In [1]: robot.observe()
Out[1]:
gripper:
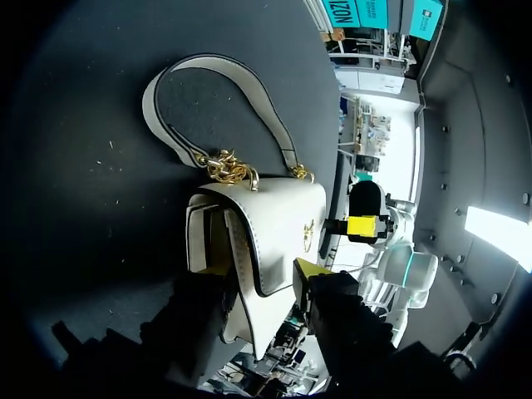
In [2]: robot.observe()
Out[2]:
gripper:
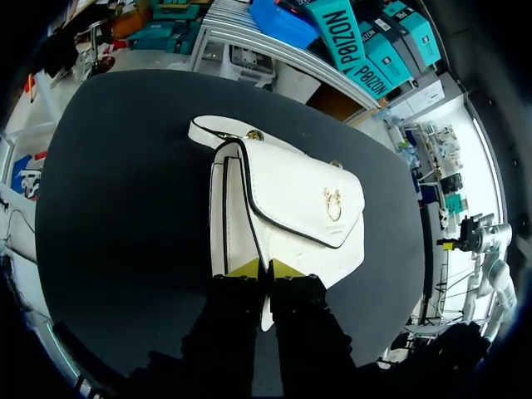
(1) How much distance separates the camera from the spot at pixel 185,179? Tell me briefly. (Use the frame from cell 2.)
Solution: 0.6 feet.
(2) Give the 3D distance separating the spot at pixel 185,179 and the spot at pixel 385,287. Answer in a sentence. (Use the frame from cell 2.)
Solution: It comes to 1.6 feet.
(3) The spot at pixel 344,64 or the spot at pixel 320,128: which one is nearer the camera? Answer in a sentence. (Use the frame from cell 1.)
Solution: That's the spot at pixel 320,128.
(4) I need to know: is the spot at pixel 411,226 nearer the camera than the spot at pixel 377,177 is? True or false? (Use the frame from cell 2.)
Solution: false
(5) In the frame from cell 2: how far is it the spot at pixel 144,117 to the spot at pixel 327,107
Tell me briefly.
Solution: Looks like 3.9 feet.
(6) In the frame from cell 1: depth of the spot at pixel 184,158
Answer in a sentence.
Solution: The spot at pixel 184,158 sits about 0.3 feet away.
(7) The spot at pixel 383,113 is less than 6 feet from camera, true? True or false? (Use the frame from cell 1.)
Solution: false
